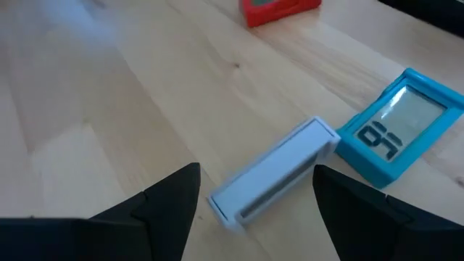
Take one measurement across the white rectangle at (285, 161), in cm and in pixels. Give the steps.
Physical size ≈ 6.2 cm
Endpoints: (219, 218), (328, 125)
Size in pixels = √((328 − 219)² + (218 − 125)²) = 143 px
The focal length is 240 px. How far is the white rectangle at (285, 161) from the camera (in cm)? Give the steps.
Distance from the camera = focal length × physical size / size in pixels = 240 × 6.2 / 143 = 10.4 cm
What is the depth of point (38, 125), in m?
0.181
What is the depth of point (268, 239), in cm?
11.7
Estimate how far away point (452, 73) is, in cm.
14.3
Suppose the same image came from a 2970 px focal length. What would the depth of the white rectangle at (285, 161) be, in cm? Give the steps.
Distance from the camera = focal length × physical size / size in pixels = 2970 × 6.2 / 143 = 128.8 cm
